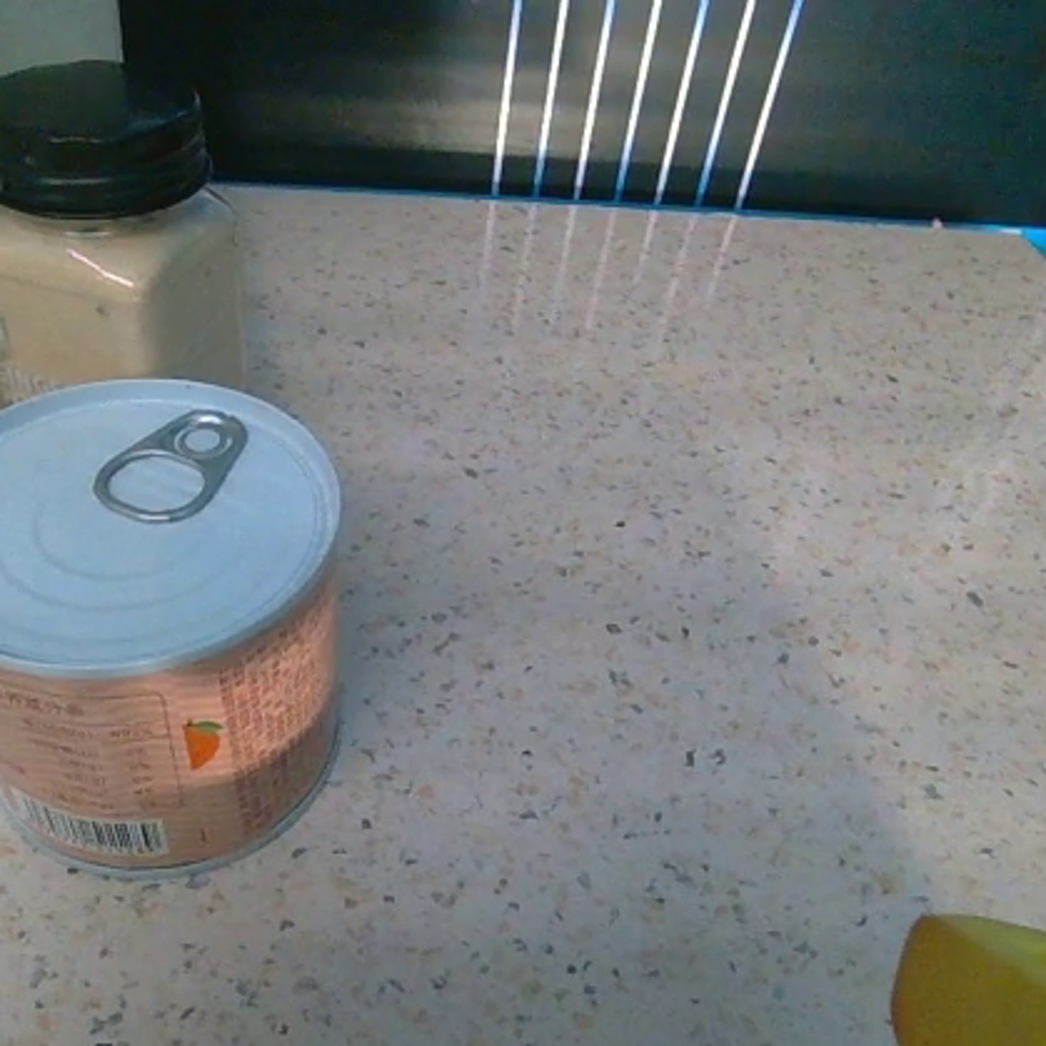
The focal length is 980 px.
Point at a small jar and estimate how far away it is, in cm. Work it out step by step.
Pixel: (108, 260)
Opposite edges: (94, 60), (112, 377)
Apparent span = sqrt((112 - 94)**2 + (377 - 60)**2) = 318 px
Real span ~ 6.1 cm
Distance = focal length * real span / apparent span = 980 * 6.1 / 318 = 18.8 cm
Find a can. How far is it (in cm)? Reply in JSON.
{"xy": [116, 550], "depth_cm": 16.0}
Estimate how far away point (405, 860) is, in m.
0.19
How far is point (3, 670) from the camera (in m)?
0.14
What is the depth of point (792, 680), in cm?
23.0
